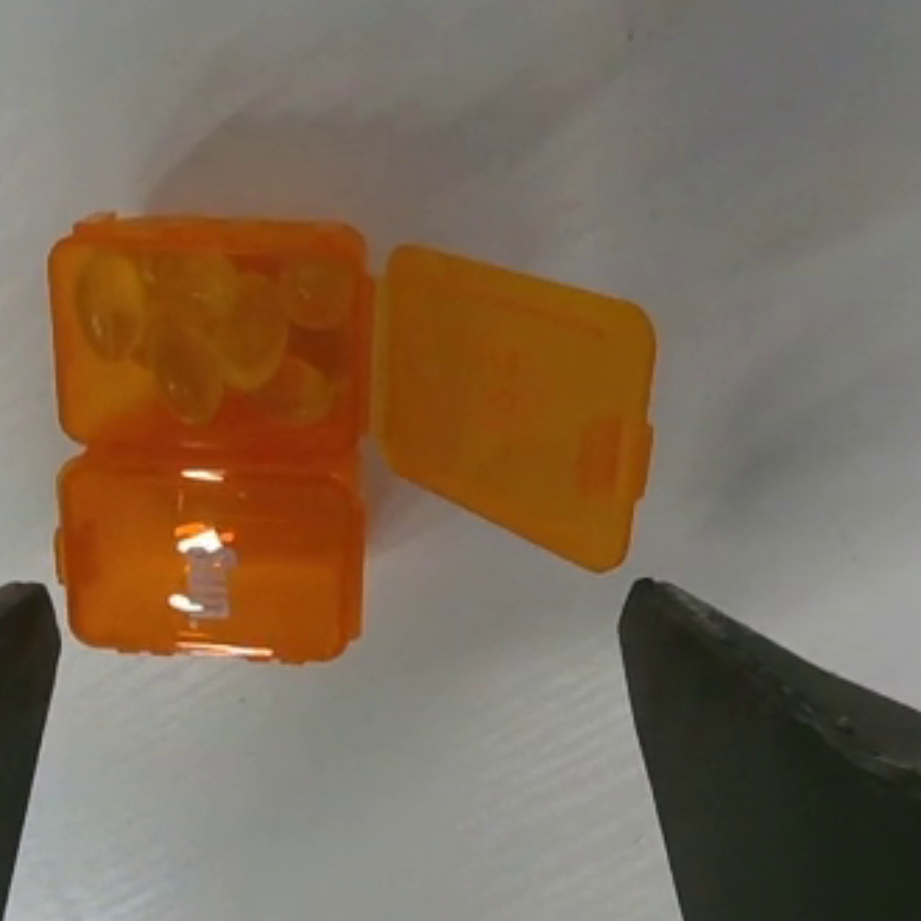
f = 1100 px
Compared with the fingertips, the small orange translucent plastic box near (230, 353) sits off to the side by 13mm left.
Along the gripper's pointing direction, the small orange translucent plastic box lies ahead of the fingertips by 18mm.
